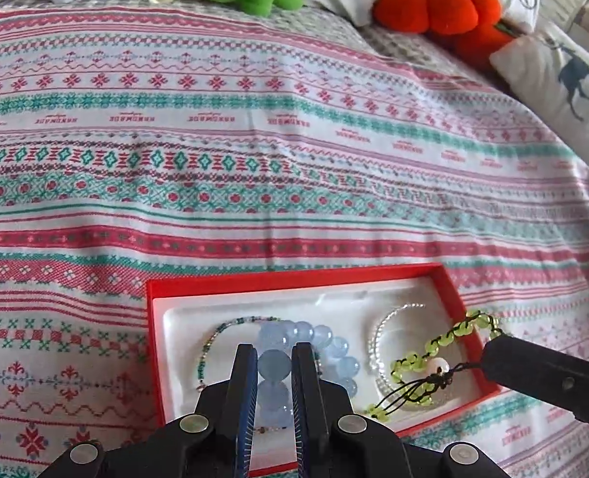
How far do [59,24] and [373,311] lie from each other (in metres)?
0.413

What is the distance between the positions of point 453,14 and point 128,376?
779 mm

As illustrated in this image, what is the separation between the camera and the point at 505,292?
0.293 metres

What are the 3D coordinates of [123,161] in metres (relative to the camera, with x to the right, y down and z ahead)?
(-0.123, -0.057, 0.233)

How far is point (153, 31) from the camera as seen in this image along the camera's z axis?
311 mm

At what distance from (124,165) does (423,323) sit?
8.99 inches

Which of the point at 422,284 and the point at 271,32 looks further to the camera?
the point at 271,32

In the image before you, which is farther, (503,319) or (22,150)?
(503,319)

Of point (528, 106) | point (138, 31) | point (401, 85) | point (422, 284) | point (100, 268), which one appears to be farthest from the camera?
point (528, 106)

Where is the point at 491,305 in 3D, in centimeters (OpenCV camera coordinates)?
(17.7, 5.8, 28.0)

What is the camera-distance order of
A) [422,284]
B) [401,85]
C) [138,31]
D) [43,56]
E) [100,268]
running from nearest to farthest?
[100,268], [422,284], [43,56], [138,31], [401,85]

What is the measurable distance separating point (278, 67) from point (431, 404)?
33.1 cm

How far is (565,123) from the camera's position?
0.534 m

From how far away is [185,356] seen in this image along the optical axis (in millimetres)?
152

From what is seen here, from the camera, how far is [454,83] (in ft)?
1.419

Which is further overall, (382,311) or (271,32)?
(271,32)

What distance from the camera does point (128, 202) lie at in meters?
0.212

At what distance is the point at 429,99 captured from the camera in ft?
1.378

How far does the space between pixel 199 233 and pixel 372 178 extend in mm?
171

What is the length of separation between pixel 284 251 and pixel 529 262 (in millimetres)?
279

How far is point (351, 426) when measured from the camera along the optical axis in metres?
0.073

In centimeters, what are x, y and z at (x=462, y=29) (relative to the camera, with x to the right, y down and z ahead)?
(35.3, -44.0, 58.8)

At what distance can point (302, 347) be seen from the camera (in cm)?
11.1
